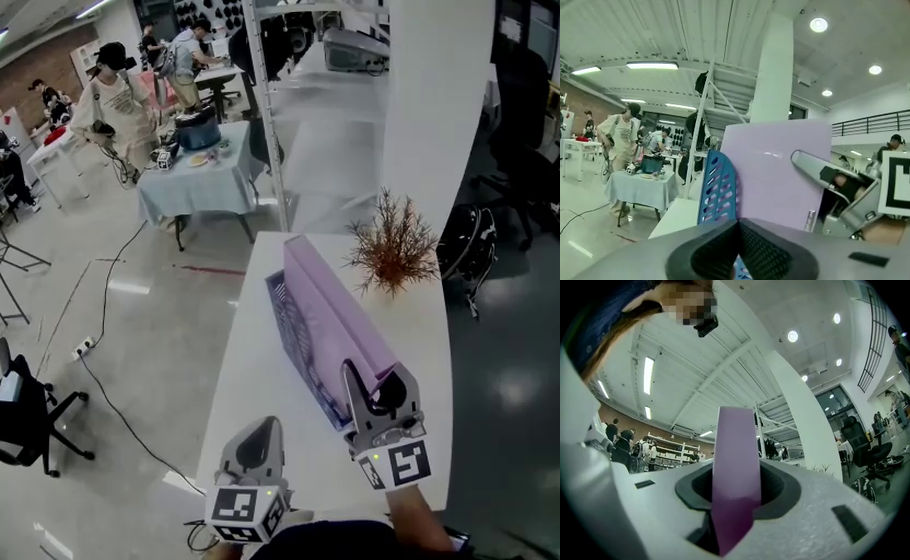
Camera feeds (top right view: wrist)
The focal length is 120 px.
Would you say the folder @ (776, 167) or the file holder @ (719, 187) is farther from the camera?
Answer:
the file holder
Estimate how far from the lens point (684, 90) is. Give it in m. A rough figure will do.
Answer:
3.95 m
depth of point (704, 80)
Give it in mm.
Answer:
1142 mm
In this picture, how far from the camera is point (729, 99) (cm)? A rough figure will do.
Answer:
187 cm
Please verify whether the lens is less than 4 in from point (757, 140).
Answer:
no
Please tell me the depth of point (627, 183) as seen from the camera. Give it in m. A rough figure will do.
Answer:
1.02 m
